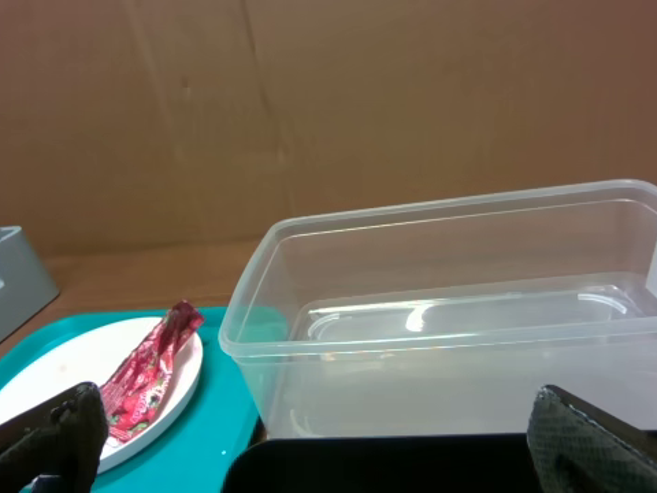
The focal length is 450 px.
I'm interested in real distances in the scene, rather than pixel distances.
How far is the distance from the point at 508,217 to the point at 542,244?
42 millimetres

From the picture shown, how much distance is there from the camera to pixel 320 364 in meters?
0.25

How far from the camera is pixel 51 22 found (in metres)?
0.56

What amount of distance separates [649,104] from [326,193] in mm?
403

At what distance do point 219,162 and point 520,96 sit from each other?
1.307 feet

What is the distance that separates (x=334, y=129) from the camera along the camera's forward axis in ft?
1.91

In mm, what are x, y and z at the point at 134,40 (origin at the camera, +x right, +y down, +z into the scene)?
(-248, -264, 557)

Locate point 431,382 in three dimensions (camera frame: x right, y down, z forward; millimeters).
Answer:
(58, 77, 252)

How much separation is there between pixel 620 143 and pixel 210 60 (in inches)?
20.50

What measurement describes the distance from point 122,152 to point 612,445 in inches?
26.70

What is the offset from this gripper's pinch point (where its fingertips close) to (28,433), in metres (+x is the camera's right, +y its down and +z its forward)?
(-0.045, -0.004, -0.025)

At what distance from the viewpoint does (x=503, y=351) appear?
233 millimetres

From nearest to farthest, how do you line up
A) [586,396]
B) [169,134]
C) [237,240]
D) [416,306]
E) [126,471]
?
[586,396], [126,471], [416,306], [169,134], [237,240]

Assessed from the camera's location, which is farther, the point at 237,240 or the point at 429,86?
the point at 237,240

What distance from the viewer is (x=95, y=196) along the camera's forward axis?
67.2 centimetres

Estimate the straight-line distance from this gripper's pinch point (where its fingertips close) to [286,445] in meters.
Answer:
0.19

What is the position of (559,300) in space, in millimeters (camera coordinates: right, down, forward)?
(207, 49, 404)

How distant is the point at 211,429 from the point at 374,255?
8.07 inches

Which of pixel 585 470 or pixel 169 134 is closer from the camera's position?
pixel 585 470

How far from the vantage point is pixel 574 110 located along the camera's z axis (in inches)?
21.22

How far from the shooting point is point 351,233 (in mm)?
409

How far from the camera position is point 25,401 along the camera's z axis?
0.38 m

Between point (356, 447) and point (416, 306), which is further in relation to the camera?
point (416, 306)

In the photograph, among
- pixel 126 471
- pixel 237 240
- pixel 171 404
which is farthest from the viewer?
pixel 237 240

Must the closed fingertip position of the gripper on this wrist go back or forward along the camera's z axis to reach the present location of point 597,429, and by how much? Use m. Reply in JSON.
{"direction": "back", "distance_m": 0.020}

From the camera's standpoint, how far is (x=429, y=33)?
1.699 feet

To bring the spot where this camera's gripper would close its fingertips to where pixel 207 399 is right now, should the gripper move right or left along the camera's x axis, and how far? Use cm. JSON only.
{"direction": "left", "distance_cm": 9.8}
